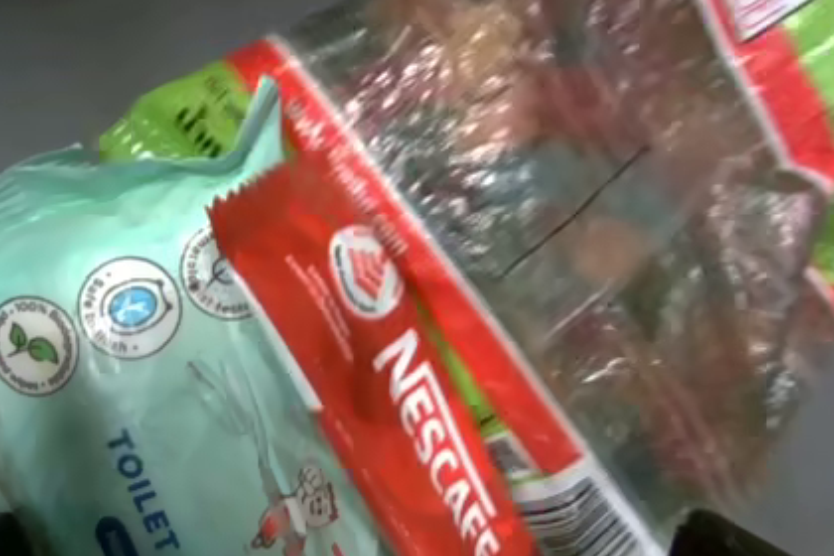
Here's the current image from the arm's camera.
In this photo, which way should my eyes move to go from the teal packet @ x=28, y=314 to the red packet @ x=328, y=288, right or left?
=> Right.
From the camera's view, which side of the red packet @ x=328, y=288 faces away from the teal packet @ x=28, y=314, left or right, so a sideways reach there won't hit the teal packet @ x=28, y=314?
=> Right.
